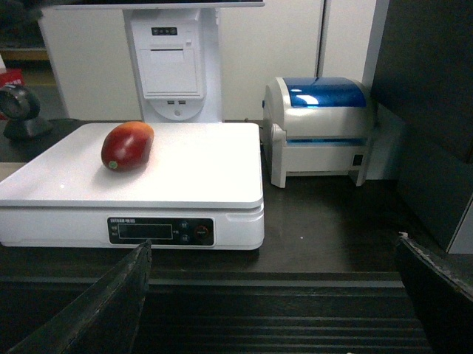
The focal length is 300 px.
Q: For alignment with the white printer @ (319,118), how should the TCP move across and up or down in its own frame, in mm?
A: right 108 millimeters, down 81 millimeters
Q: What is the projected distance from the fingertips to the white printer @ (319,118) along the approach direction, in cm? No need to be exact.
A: about 40 centimeters
